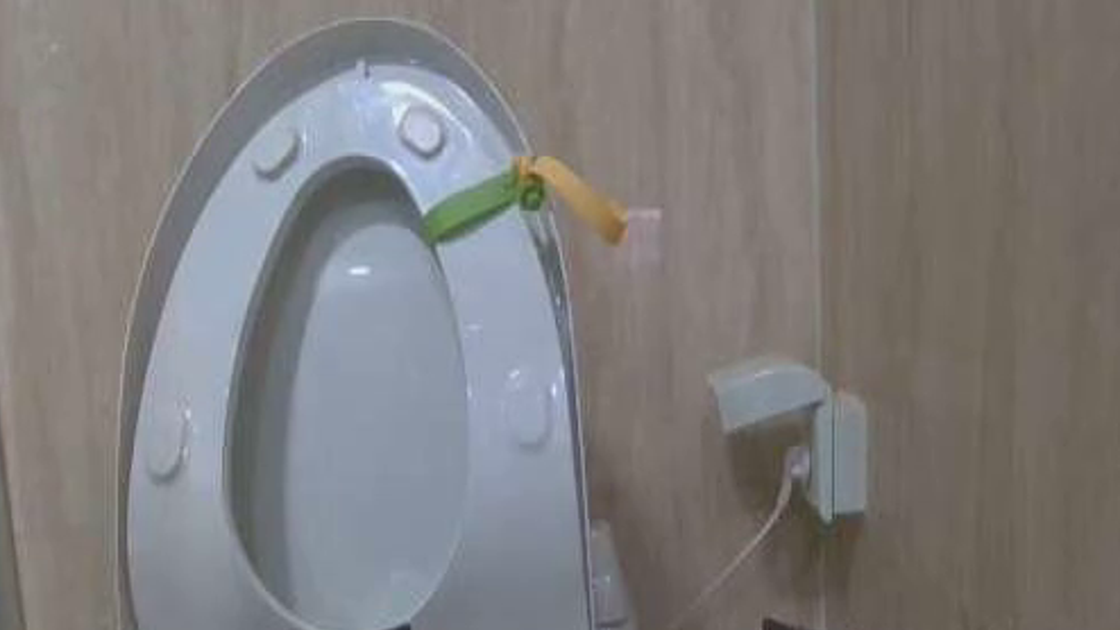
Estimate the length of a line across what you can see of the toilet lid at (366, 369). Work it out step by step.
Actual span ≈ 37.1 cm
Opposite edges: (125, 369), (572, 369)
Span in the image = 572 - 125 = 447 px
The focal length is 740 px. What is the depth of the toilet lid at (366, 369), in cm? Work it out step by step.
Depth = focal length * actual span / span in the image = 740 * 37.1 / 447 = 61.4 cm
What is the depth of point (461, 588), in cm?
57.1
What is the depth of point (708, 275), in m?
0.901
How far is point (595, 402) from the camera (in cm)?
91.5
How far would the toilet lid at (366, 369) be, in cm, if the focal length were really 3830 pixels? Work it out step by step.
Depth = focal length * actual span / span in the image = 3830 * 37.1 / 447 = 317.9 cm
